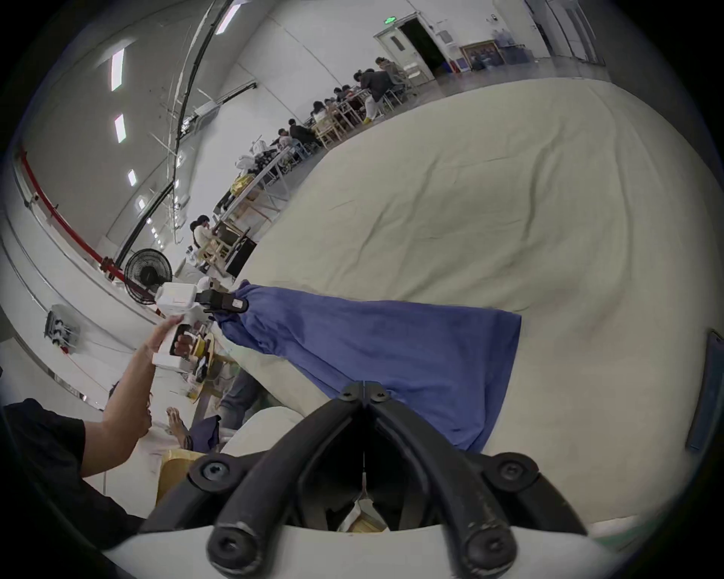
[request] Given the spot at (x=414, y=271) and the spot at (x=258, y=154), return the one closer to the camera.
[reply] Between the spot at (x=414, y=271) and the spot at (x=258, y=154), the one closer to the camera is the spot at (x=414, y=271).
[request] How far does the spot at (x=233, y=410) lie from the point of view of this shot?
[reply] Looking through the camera, the spot at (x=233, y=410) is about 88.9 cm away.
[request] Find how much deeper the spot at (x=382, y=185) is than the spot at (x=376, y=372) in this image.
[reply] The spot at (x=382, y=185) is more remote from the camera than the spot at (x=376, y=372) by 29.4 cm.
[request] Please determine whether the spot at (x=393, y=141) is closer to the camera than the spot at (x=292, y=145). Return a boolean.
[reply] True
[request] How far would I have to move to get from the spot at (x=376, y=372) to the spot at (x=233, y=410) in a straight line?
[reply] The vector from the spot at (x=376, y=372) to the spot at (x=233, y=410) has a length of 107.9 cm.
